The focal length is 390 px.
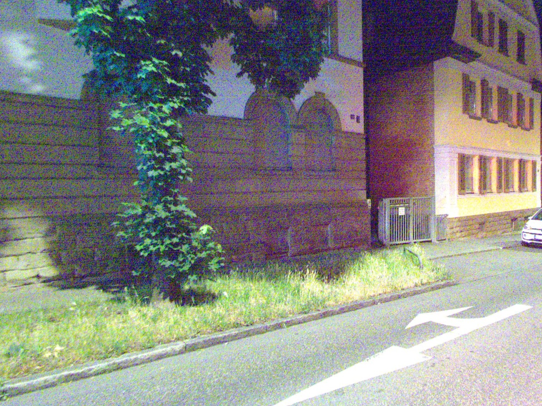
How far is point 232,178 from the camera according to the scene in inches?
344

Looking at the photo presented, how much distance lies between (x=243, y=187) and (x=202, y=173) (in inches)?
41.4

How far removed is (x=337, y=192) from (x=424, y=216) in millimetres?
6193

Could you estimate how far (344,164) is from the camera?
35.3 feet

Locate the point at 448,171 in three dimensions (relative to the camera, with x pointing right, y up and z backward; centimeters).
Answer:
(671, 115, -1418)

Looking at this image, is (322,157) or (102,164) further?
(322,157)

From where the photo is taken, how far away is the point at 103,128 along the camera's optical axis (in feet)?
24.2

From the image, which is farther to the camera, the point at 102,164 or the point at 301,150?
the point at 301,150

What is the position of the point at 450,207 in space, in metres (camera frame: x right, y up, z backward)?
(6.78, -0.18, -14.12)

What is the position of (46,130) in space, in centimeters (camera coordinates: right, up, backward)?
(-364, 114, -670)

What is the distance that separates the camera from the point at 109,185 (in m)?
7.27

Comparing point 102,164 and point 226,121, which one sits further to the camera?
point 226,121

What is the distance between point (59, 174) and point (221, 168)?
3.01 metres

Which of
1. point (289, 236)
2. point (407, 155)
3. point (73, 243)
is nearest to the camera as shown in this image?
point (73, 243)

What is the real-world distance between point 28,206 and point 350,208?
293 inches

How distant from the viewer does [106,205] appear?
725 cm

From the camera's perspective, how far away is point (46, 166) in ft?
22.1

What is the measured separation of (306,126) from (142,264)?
238 inches

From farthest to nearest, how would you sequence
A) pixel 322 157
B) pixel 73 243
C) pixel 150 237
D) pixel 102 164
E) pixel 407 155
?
pixel 407 155
pixel 322 157
pixel 102 164
pixel 73 243
pixel 150 237

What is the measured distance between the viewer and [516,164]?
17.8 metres

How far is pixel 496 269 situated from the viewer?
28.7 feet

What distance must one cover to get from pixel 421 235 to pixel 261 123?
742 cm

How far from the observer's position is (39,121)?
6.67 metres
